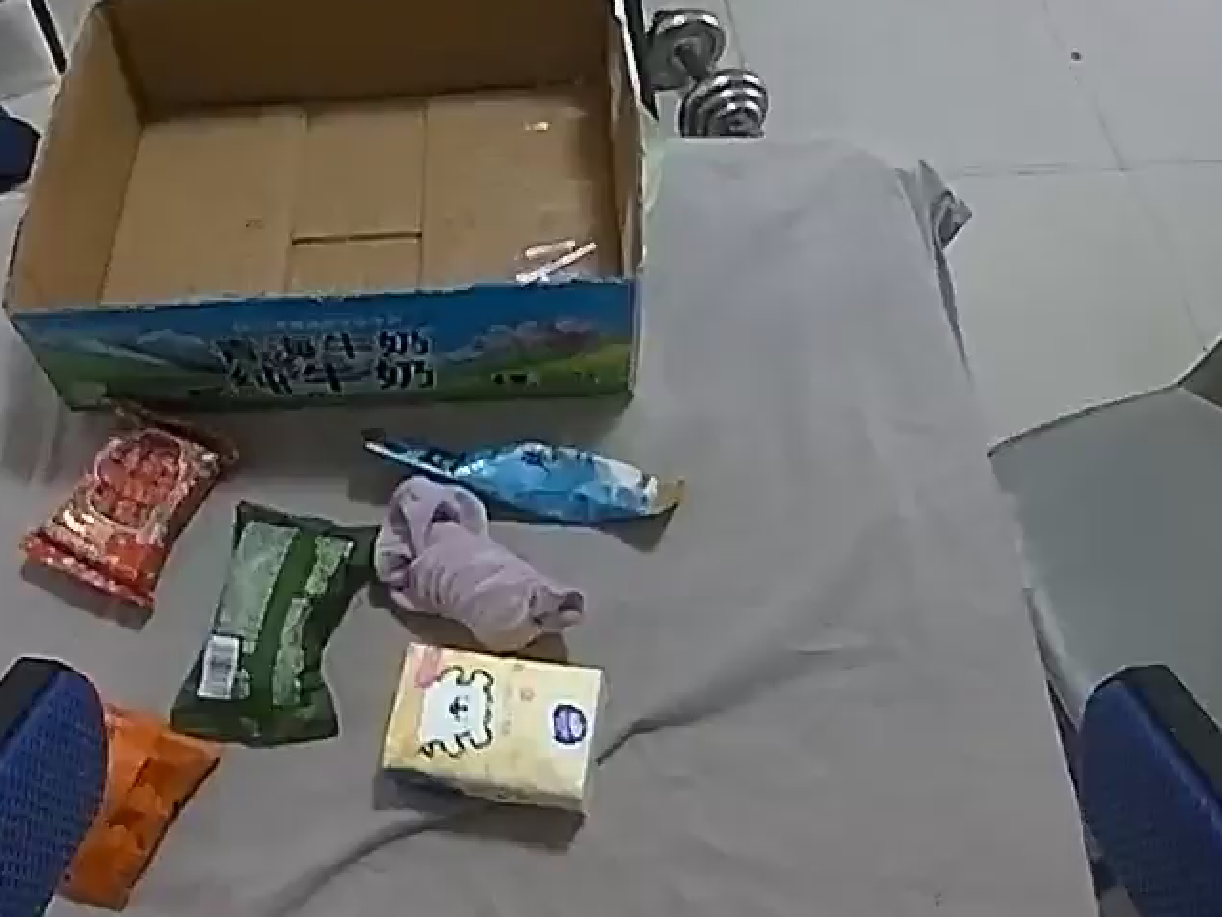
Operator: If the left half of the photo were blacked out, could you still see the green packet located at column 252, row 688?
Robot: No.
Operator: After mirroring the image top-to-bottom, is the cardboard box located at column 294, row 180 on the right or left side?
Robot: Left.
Operator: To help someone find the green packet located at column 252, row 688, should I tell them to look left of the yellow tissue pack in the image?
Robot: Yes.
